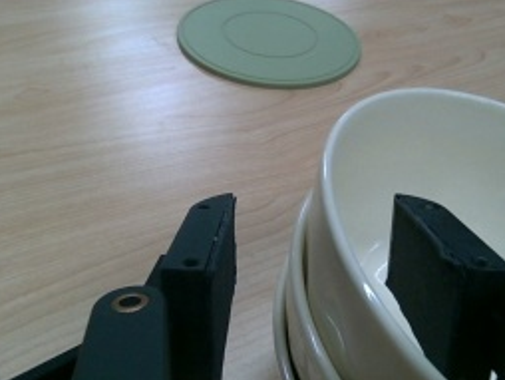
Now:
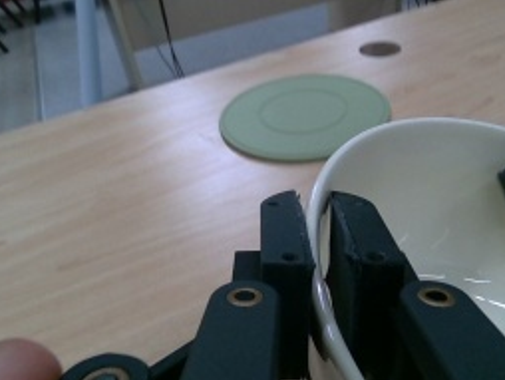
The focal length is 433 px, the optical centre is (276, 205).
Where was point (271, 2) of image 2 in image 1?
out of view
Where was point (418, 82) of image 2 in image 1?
[390, 28]
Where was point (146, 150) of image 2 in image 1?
[88, 43]
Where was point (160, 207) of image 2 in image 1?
[101, 109]
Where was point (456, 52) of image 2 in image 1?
[430, 7]
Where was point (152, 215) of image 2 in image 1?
[91, 116]
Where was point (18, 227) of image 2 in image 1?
out of view
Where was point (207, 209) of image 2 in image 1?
[156, 119]
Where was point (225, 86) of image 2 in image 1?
out of view
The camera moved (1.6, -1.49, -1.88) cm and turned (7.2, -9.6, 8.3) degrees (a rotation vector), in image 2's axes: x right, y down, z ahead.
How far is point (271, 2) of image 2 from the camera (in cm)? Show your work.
In image 1: out of view, so can't triangulate
Depth ≈ 159.6 cm
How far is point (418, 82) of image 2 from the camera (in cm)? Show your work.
In image 1: (390, 28)
Lens distortion: small
Without the rotation = (390, 28) rotated by (-7.2, 9.6, -8.3) degrees = (441, 61)
Shift in x = 441 − 418 = 23 px
Pixels from centre = 441 − 276 = 165 px
Depth = (focal length × move right − pixels from centre × move ahead) / shift = (433 × 1.6 − 165 × (-1.88)) / 23 = (692.8 − (-310.2)) / 23 = 1003 / 23 = 43.6 cm
